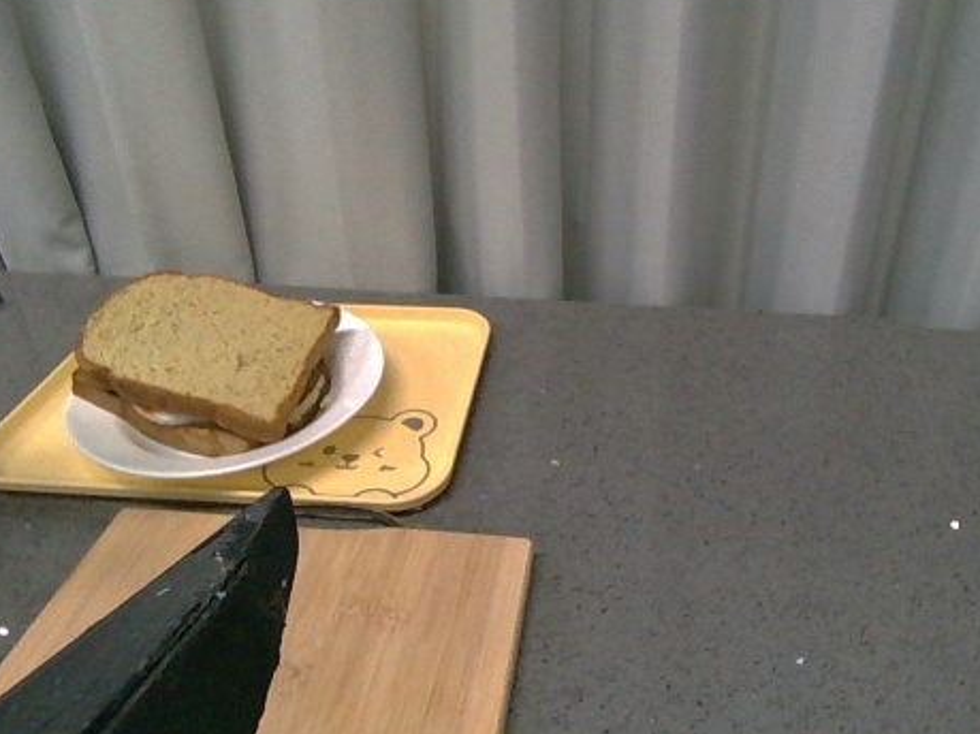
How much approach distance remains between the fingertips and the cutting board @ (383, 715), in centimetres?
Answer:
approx. 15.5 centimetres
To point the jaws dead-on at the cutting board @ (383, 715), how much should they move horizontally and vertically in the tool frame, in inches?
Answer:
left: 3.3 inches, down: 10.3 inches
